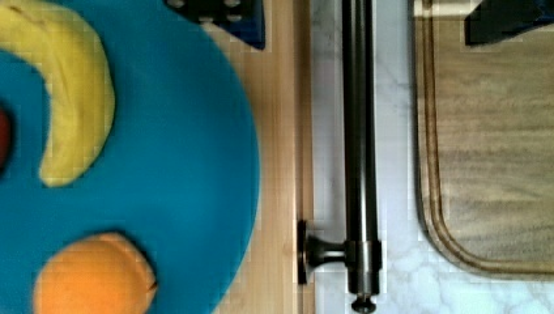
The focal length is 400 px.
I want the one farther from the camera, the black bar handle at x=361, y=151 or the point at x=476, y=225.
=> the point at x=476, y=225
camera to the point at x=239, y=156 distance pls
=> 0.227 meters
How much more distant from the viewpoint is the point at x=404, y=63 than the point at x=252, y=72?
=> 0.112 meters
how far the black bar handle at x=361, y=151 from the point at x=161, y=165
=> 0.131 meters
